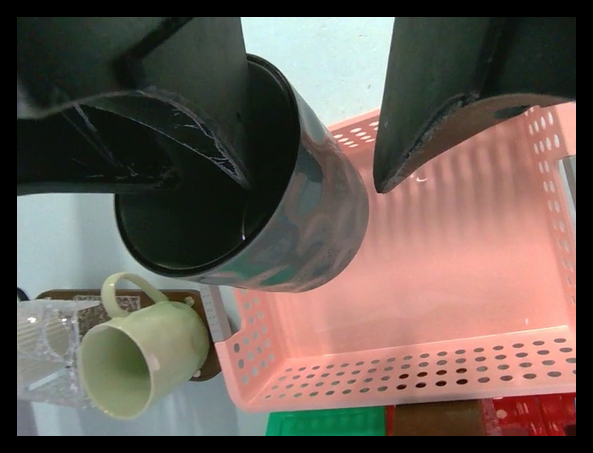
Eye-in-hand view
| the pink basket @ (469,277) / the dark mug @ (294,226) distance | 10 in |
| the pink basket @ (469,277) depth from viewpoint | 13 in |
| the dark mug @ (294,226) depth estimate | 5 in |
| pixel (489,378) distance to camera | 10 in |
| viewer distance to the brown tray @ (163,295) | 16 in |
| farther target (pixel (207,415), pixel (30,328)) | pixel (207,415) |
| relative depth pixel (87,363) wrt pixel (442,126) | 11 in |
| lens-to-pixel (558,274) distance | 11 in |
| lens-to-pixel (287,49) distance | 14 in |
